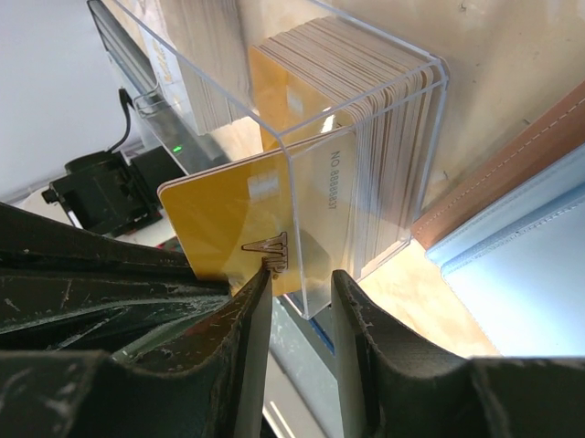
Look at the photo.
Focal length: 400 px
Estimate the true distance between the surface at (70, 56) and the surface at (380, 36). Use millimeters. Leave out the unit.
641

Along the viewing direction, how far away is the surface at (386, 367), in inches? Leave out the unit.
2.4

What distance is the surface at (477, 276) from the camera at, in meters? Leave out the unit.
0.140

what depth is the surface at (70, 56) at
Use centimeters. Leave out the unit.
62.2

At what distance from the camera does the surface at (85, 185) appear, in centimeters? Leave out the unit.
40.2

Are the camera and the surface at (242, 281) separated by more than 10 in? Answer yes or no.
no

